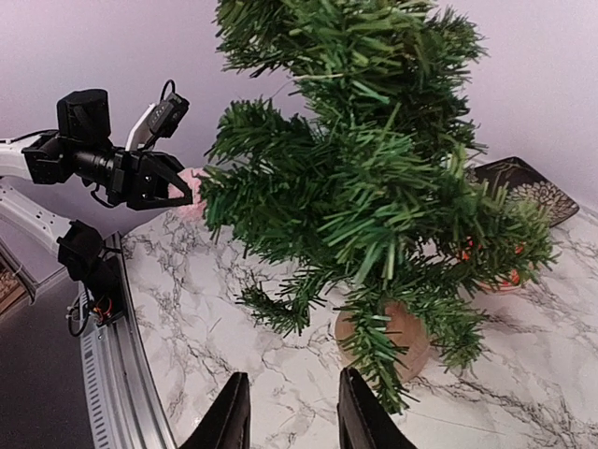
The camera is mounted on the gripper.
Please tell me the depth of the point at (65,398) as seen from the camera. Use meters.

0.383 meters.

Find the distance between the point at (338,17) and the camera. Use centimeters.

12.7 centimeters.

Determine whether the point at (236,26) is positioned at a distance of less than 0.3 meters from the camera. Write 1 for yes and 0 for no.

1

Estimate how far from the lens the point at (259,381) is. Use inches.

14.2 inches.

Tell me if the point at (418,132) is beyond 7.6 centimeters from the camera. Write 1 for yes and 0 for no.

1

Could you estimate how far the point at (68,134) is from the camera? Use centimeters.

34.5 centimeters.

